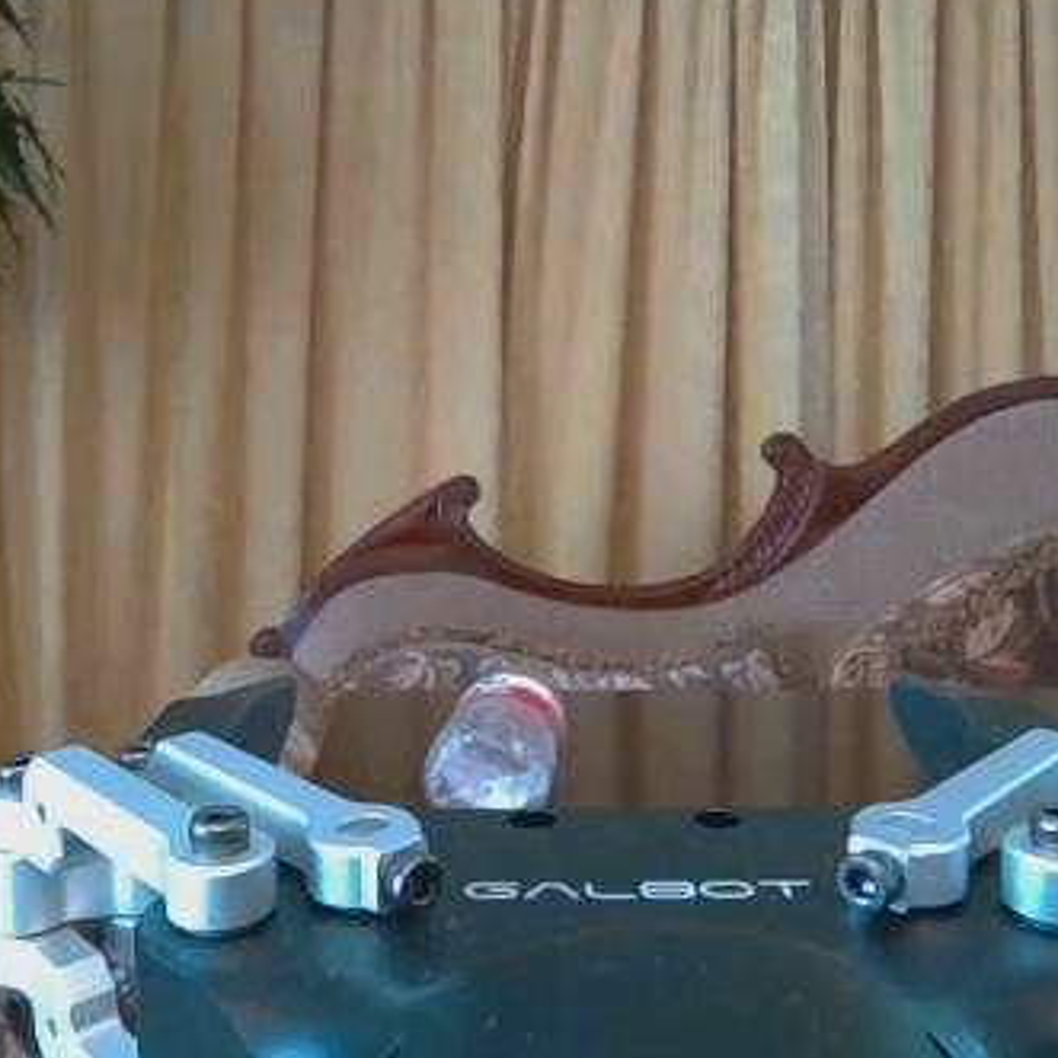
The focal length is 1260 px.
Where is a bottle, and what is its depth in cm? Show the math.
Location: (497, 752)
Edges: (437, 738), (561, 744)
Size in the image = √((561 - 437)² + (744 - 738)²) = 124 px
True size ≈ 6.6 cm
Depth = focal length · true size / size in the image = 1260 · 6.6 / 124 = 67.1 cm
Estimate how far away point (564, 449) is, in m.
2.690
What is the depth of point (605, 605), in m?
2.112
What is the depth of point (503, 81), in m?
2.658
